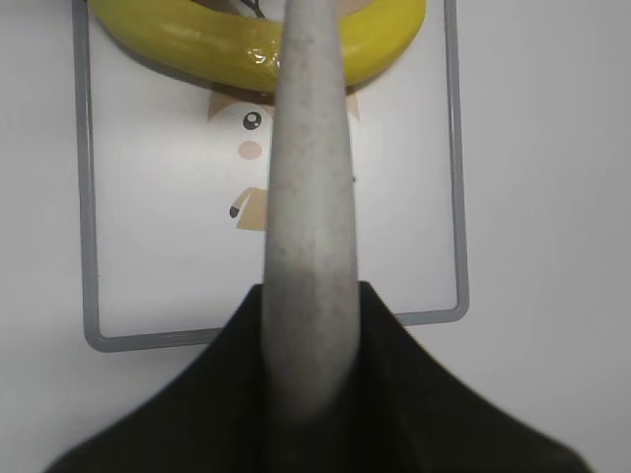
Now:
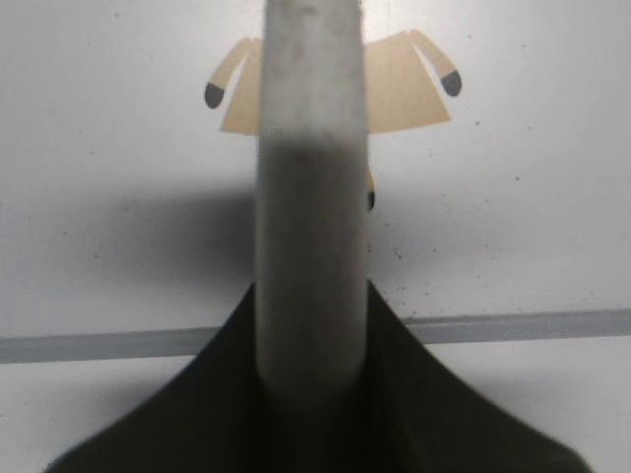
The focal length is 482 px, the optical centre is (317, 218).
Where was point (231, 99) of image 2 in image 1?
[242, 213]
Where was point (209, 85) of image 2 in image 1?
[232, 207]
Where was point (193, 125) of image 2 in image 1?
[223, 225]
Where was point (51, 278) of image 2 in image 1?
[143, 303]
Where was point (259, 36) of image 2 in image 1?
[256, 186]
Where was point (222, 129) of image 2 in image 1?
[237, 227]
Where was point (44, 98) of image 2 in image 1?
[150, 212]
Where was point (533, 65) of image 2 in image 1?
[375, 200]
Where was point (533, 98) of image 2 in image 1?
[376, 214]
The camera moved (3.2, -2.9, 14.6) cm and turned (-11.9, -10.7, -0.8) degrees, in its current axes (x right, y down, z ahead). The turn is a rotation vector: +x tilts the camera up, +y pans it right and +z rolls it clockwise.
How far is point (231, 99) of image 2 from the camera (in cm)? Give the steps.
Match in image 1: (242, 213)
Lens distortion: small
Corrected for the turn = (242, 213) rotated by (11.9, 10.7, 0.8) degrees = (333, 111)
Shift in x = 333 - 231 = 102 px
Pixels from centre = 333 - 317 = 16 px
Depth = (focal length × move right - pixels from centre × move ahead) / shift = (482 × 3.2 - 16 × 14.6) / 102 = (1542.4 - 233.6) / 102 = 1308.8 / 102 = 12.8 cm
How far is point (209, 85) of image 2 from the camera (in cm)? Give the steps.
Match in image 1: (232, 207)
Lens distortion: small
Corrected for the turn = (232, 207) rotated by (11.9, 10.7, 0.8) degrees = (323, 105)
Shift in x = 323 - 209 = 114 px
Pixels from centre = 323 - 317 = 6 px
Depth = (focal length × move right - pixels from centre × move ahead) / shift = (482 × 3.2 - 6 × 14.6) / 114 = (1542.4 - 87.6) / 114 = 1454.8 / 114 = 12.8 cm
